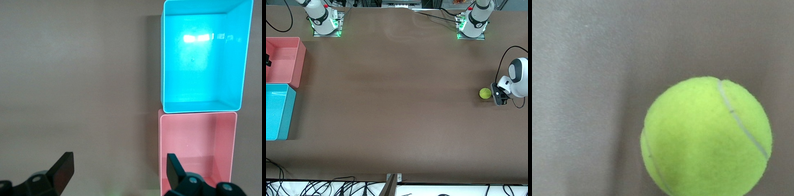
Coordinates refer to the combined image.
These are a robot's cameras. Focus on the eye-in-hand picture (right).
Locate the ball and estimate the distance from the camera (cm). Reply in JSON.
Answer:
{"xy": [706, 140], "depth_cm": 11.2}

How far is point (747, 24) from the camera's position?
0.161m

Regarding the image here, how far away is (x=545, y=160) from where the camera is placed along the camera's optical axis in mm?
150

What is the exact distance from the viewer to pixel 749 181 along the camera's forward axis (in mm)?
119

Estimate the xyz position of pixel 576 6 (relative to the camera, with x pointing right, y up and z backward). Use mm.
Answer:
(-45, 47, -149)

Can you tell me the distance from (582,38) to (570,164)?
0.223 ft

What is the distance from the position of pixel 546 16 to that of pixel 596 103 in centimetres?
5.1

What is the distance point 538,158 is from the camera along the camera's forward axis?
150mm

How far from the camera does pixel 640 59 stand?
0.154 metres

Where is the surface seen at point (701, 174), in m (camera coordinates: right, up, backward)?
(0.016, -0.032, -0.114)

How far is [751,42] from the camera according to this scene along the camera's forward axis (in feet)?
0.532

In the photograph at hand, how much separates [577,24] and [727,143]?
9.8cm

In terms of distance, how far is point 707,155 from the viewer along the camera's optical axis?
4.43 inches

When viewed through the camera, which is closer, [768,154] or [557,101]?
[768,154]

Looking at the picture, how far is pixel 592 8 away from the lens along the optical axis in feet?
0.493

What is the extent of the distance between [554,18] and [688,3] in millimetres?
71

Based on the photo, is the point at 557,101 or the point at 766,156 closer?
the point at 766,156
